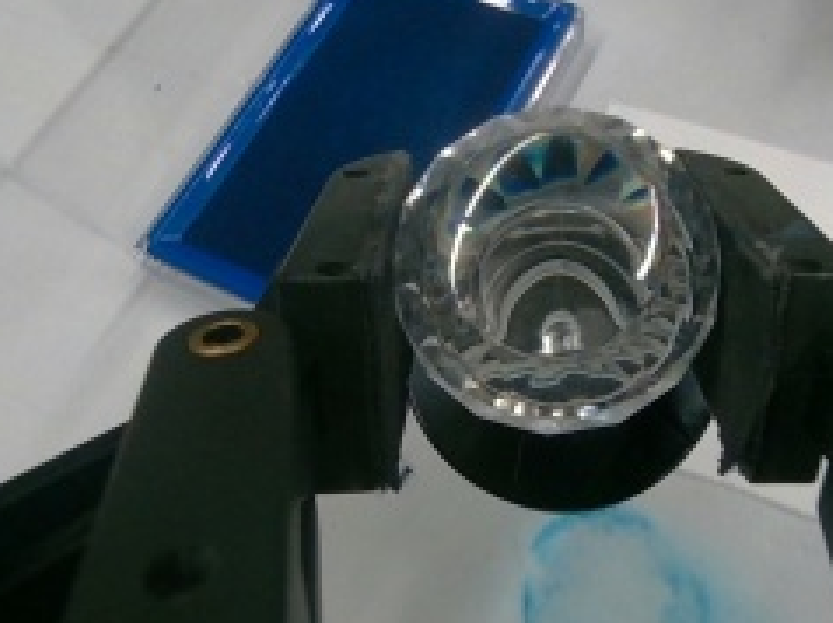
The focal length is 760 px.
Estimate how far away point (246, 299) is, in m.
0.214
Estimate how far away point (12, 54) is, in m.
0.196
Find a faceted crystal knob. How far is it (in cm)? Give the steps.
Pixel: (554, 264)
Opposite edges: (556, 110), (556, 432)
Size in the image = 432 - 110 = 322 px
Actual size ≈ 4.2 cm
Depth = focal length · actual size / size in the image = 760 · 4.2 / 322 = 9.9 cm
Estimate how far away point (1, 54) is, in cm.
19.4
